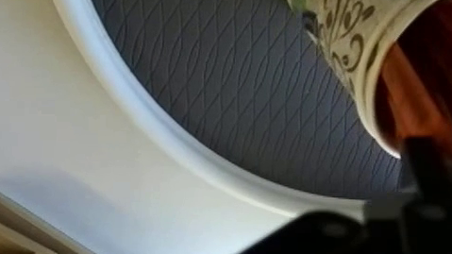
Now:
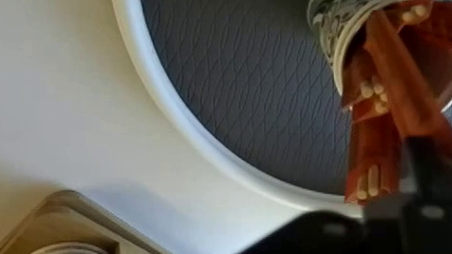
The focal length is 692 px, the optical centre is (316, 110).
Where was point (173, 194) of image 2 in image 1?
[114, 188]
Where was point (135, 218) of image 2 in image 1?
[62, 219]
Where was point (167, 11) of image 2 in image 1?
out of view
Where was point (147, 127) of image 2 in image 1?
[79, 98]
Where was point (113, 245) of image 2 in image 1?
out of view
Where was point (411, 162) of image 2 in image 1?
on the gripper
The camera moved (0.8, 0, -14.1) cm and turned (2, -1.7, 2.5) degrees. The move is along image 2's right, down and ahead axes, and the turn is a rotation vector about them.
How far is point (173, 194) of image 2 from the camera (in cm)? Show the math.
Same point in image 1: (114, 188)
Lens distortion: small
Corrected for the turn = (114, 188) rotated by (-2, 1.7, -2.5) degrees = (139, 220)
Parallax in x = 139 - 173 = -34 px
Pixels from centre = 139 - 316 = -177 px
Depth = (focal length * move right - pixels from centre * move ahead) / parallax = (692 * 0.8 - (-177) * (-14.1)) / (-34) = (553.6 - 2495.7) / (-34) = -1942.1 / (-34) = 57.1 cm
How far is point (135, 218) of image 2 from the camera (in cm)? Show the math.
Same point in image 1: (62, 219)
Lens distortion: small
Corrected for the turn = (62, 219) rotated by (-2, 1.7, -2.5) degrees = (89, 253)
Parallax in x = 89 - 135 = -46 px
Pixels from centre = 89 - 316 = -227 px
Depth = (focal length * move right - pixels from centre * move ahead) / parallax = (692 * 0.8 - (-227) * (-14.1)) / (-46) = (553.6 - 3200.7) / (-46) = -2647.1 / (-46) = 57.5 cm
